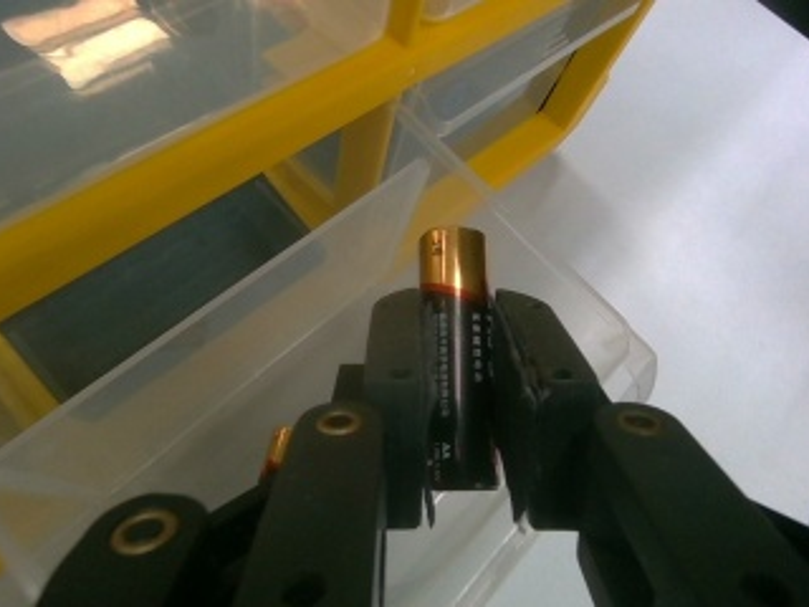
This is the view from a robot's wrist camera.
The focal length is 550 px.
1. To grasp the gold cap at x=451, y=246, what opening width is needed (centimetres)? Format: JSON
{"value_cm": 1.1}
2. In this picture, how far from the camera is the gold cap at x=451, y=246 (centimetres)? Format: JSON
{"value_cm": 9.4}
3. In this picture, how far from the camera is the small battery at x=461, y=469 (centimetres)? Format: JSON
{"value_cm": 8.7}
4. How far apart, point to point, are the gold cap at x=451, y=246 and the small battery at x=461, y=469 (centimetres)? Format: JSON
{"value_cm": 3.7}
